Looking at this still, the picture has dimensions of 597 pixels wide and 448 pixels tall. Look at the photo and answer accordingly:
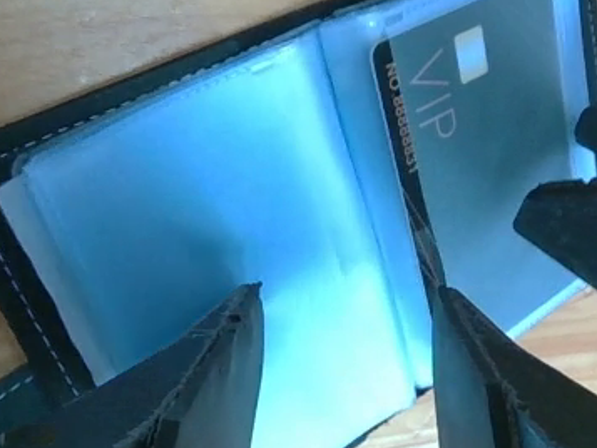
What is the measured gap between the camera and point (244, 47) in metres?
0.14

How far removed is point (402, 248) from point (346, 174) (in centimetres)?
2.3

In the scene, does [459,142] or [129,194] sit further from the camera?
[459,142]

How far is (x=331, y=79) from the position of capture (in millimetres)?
149

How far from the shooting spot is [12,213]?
0.13 metres

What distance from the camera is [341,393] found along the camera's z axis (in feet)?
0.56

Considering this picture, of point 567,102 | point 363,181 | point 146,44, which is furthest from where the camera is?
point 567,102

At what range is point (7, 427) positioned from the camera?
135 mm

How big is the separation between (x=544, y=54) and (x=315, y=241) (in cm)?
7.4

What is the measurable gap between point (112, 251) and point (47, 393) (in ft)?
0.10

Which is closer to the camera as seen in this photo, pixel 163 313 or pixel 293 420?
pixel 163 313

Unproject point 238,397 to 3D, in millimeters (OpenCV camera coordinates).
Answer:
(-10, 28, 120)

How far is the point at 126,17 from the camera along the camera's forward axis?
5.09 inches

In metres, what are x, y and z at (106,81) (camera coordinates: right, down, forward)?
(-0.034, -0.025, 0.130)

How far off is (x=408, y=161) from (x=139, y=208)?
2.34 inches

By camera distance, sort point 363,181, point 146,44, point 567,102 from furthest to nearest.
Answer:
point 567,102, point 363,181, point 146,44

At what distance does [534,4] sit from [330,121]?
0.06 m

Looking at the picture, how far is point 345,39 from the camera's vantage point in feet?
0.48

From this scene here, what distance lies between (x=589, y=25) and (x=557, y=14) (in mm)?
17

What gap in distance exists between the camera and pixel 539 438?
0.07m

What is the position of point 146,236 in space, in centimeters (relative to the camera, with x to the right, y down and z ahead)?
(-2.8, 0.2, 13.9)

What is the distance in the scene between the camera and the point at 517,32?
0.17 metres

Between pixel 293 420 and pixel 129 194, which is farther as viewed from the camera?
pixel 293 420
